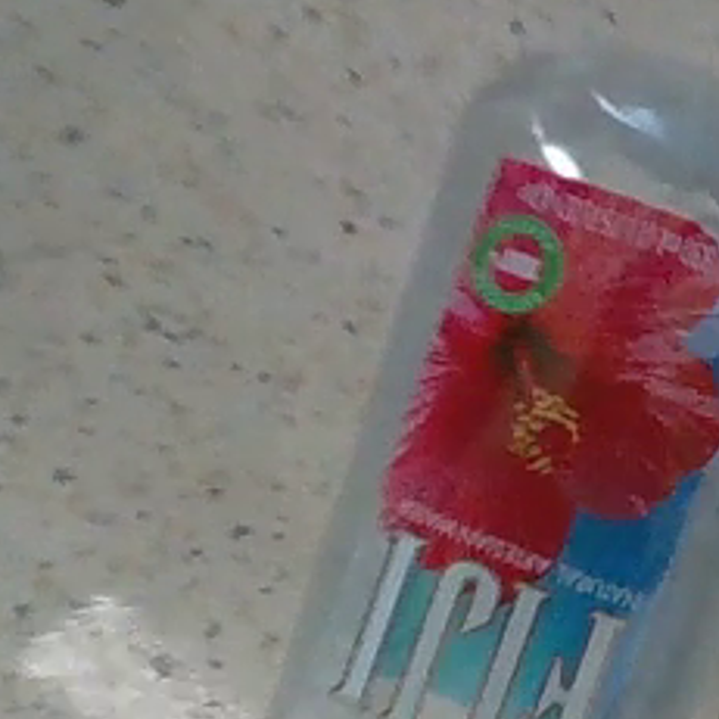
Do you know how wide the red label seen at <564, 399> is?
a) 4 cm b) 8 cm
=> a) 4 cm
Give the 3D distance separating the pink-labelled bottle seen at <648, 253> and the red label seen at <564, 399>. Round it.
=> 2 cm.
